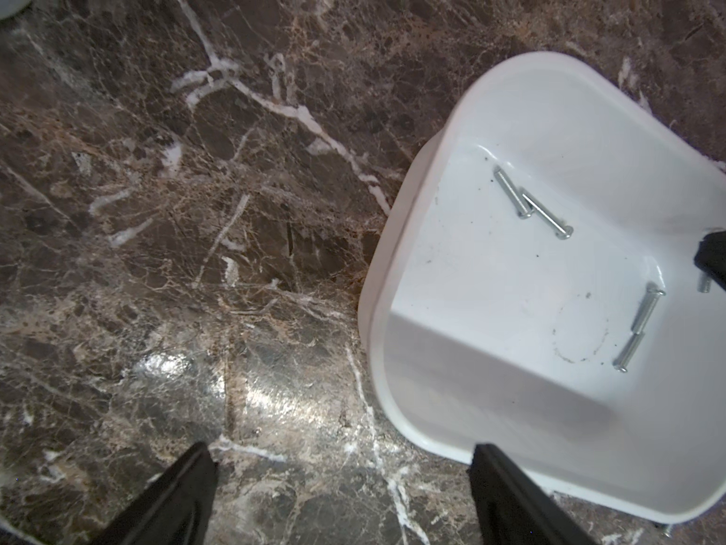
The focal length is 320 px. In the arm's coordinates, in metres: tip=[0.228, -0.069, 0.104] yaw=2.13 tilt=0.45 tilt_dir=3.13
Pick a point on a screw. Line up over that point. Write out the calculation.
Screw: pixel (655, 292)
Spot straight below the gripper: (303, 357)
Error right in the picture ≈ 0.257 m
Error up in the picture ≈ 0.029 m
Picture right, in the arm's axes = (cos(yaw), sin(yaw)) = (cos(2.13), sin(2.13)) = (-0.531, 0.848)
Picture up, in the arm's axes = (-sin(yaw), cos(yaw)) = (-0.848, -0.531)
Move = error right × picture right + error up × picture up = 0.257 × (-0.531, 0.848) + 0.029 × (-0.848, -0.531) = (-0.161, 0.203) m
New position = tip + move = (0.228, -0.069) + (-0.161, 0.203) = (0.067, 0.134) m
Distance to move = √((-0.161)² + 0.203²) = 0.259 m
Lined up before moving (within 0.02 m)? 0.259 ≥ 0.02, so no
